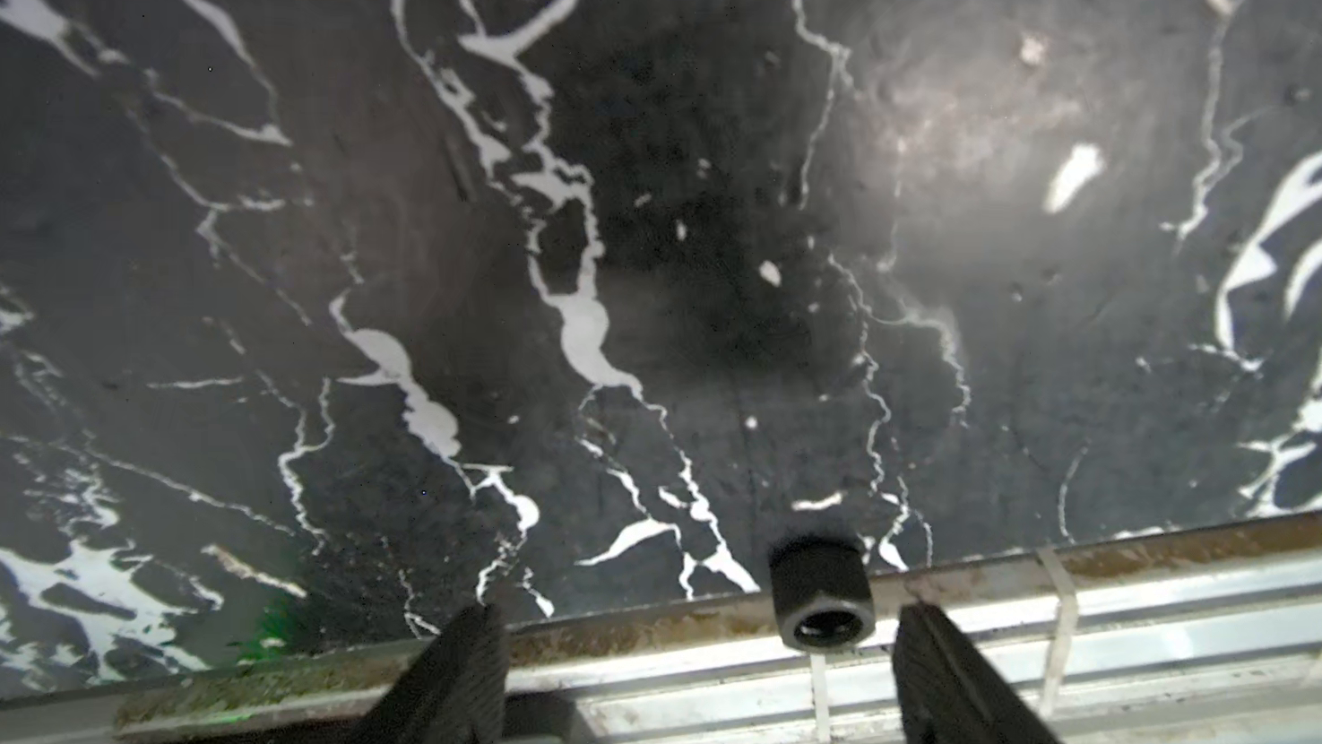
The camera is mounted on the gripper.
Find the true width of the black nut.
0.020m
